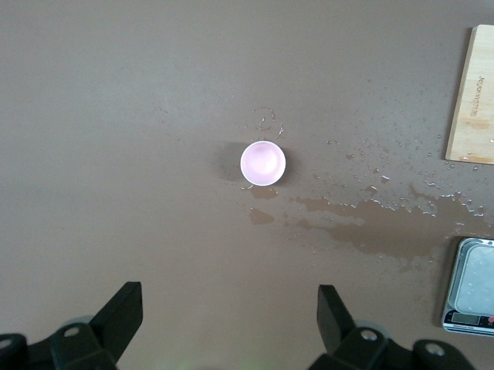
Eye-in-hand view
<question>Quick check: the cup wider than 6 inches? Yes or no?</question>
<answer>no</answer>
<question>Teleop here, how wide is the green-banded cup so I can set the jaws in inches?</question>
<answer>no green-banded cup in view</answer>
